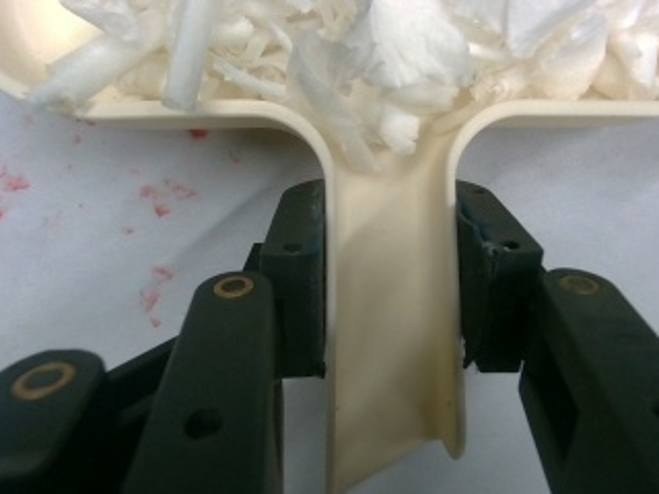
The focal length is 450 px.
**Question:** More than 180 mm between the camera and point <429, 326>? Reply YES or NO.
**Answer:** NO.

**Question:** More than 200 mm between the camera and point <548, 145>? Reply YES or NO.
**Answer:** NO.

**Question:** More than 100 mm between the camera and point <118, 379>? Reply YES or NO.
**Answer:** NO.

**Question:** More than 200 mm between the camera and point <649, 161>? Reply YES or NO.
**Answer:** NO.

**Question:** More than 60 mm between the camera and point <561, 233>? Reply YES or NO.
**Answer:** YES.

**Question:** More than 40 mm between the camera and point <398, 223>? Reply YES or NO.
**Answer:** YES.

